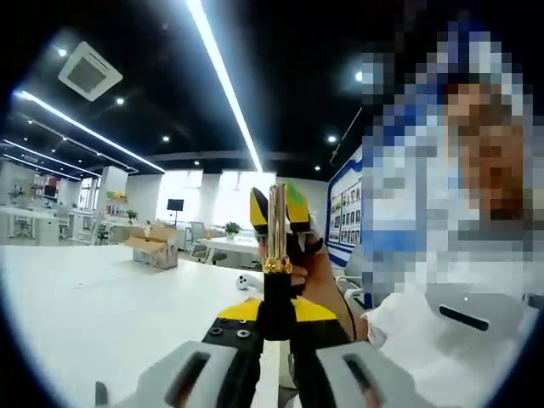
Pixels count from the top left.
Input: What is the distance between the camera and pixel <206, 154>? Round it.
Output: Close to 409 cm.
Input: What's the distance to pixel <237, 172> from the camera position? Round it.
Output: Around 492 cm.
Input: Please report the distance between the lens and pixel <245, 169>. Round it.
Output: Pixel <245, 169> sits about 494 cm away.
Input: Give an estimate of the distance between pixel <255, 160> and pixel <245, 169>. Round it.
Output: I get 119 cm.
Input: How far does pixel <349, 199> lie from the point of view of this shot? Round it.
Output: 313 cm from the camera.
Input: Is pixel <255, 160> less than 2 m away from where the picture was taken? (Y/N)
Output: N
